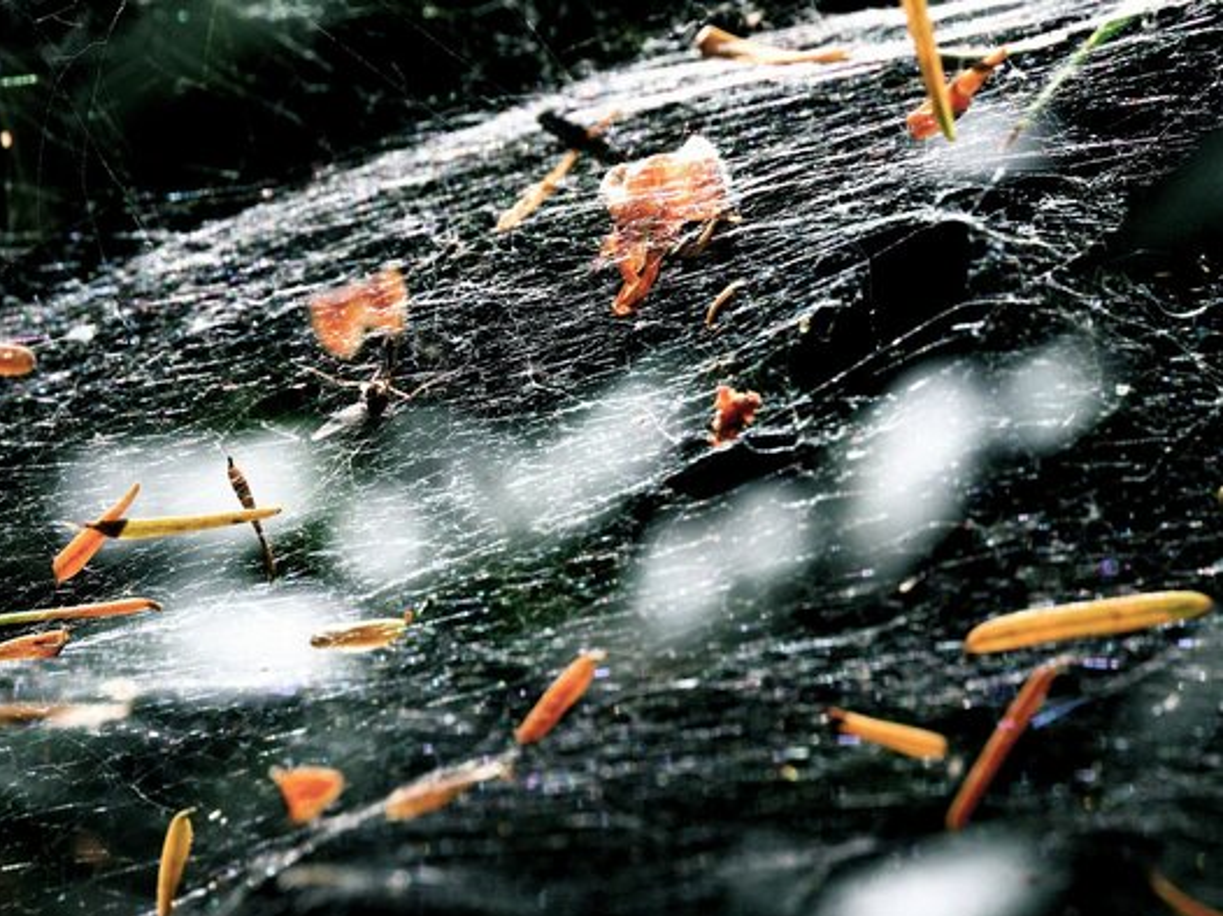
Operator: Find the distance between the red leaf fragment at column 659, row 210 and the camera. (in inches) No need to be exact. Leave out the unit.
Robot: 3
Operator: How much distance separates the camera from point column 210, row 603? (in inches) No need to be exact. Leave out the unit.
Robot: 3
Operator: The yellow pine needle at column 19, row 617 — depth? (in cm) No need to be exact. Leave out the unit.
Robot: 7
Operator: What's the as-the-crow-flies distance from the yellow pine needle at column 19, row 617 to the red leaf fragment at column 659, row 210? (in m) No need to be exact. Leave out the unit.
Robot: 0.05
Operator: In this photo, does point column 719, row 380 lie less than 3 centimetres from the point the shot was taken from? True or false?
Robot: false
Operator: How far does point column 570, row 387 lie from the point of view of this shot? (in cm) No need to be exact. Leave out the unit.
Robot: 7
